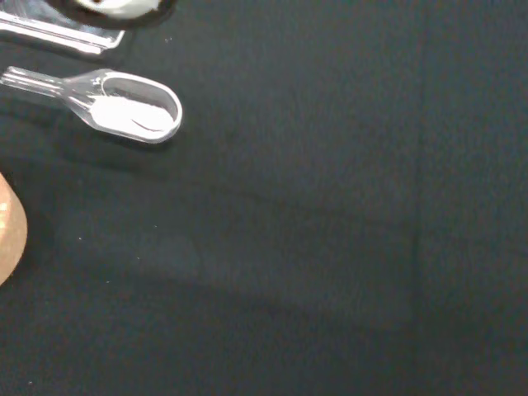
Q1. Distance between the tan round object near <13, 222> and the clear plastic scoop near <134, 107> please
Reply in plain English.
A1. The actual distance between the tan round object near <13, 222> and the clear plastic scoop near <134, 107> is close to 0.098 m.

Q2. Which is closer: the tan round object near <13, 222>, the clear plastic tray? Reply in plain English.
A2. Between the tan round object near <13, 222> and the clear plastic tray, the one closer to the camera is the tan round object.

